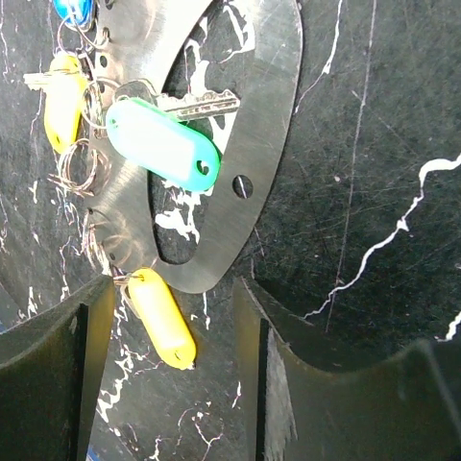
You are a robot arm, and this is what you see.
Which way, leftward or rightward in the camera's view, must the yellow key near (63, 82) be slid to knock into the yellow-tagged key near (154, 302)?

rightward

Suppose the photo is turned upside down. Does the yellow key near (63, 82) end up nearer the top than the yellow-tagged key near (154, 302)?

no

After swapping the yellow-tagged key near (154, 302) with the yellow key near (63, 82), is the yellow-tagged key near (154, 302) on the right or left side of the yellow key near (63, 82), as seen by the camera?

left

